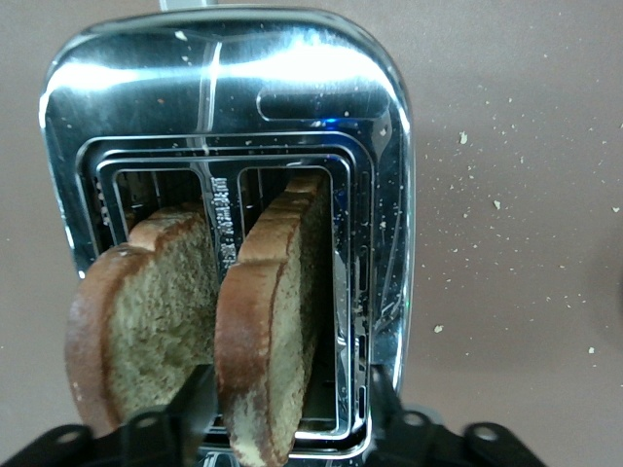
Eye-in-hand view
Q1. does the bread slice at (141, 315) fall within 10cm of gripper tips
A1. Yes

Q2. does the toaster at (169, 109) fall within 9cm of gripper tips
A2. No

